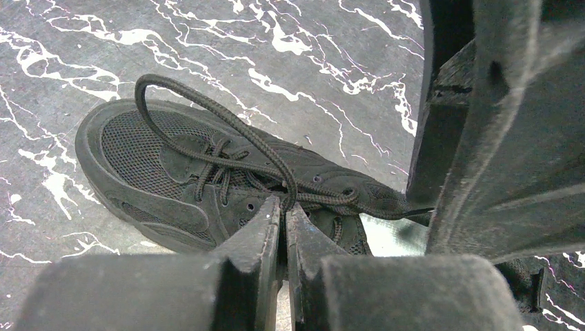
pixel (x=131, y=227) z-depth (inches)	8.5
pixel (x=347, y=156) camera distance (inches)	10.7
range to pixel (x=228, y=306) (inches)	1.6
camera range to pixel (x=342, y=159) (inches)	10.6
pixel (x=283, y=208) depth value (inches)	5.7
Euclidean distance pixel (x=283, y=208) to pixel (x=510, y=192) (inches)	3.6
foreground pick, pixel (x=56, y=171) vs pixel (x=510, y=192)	pixel (x=510, y=192)
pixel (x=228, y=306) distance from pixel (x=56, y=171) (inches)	9.4
